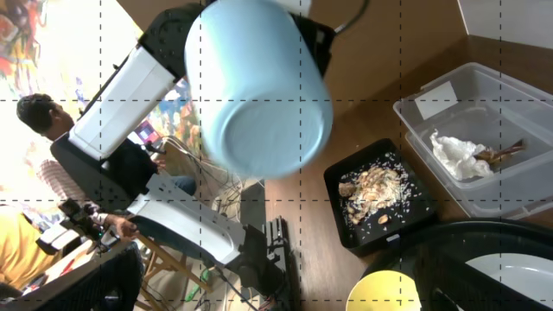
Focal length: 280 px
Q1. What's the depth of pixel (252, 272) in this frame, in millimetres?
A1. 505 mm.

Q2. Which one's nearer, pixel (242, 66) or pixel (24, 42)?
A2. Pixel (242, 66).

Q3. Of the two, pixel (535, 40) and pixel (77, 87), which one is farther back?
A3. Pixel (77, 87).

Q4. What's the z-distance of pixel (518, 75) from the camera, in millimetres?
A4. 636 mm.

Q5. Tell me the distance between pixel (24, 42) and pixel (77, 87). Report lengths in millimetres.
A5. 466 mm.

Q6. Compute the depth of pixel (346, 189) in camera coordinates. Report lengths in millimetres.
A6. 663 mm.

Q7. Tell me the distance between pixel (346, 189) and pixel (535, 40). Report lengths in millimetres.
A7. 577 mm.

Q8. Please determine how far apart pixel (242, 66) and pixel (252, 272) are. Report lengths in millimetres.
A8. 453 mm.

